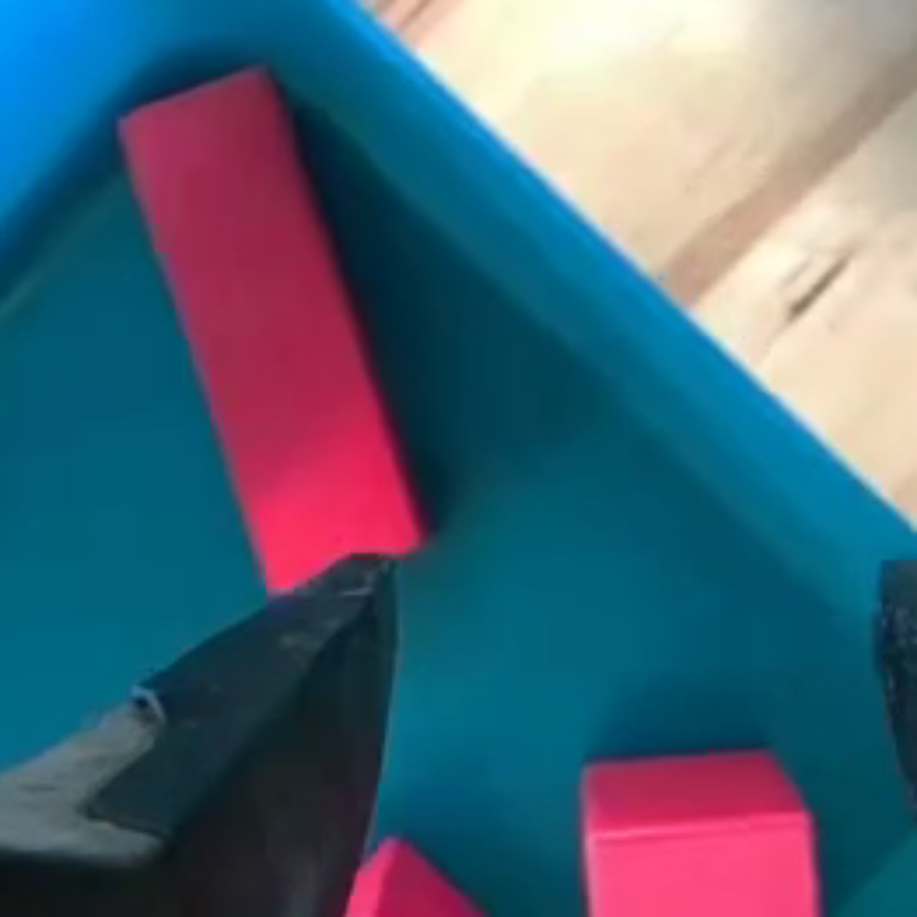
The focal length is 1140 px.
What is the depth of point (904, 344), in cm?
18.0
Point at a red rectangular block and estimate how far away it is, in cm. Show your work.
Position in the image: (222, 190)
Endpoints: (193, 355), (349, 304)
Size in the image = sqrt((349 - 193)**2 + (355 - 304)**2) = 164 px
Physical size ~ 2.4 cm
Depth = focal length * physical size / size in the image = 1140 * 2.4 / 164 = 16.7 cm
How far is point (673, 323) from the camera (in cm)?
11.6
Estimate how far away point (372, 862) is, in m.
0.176
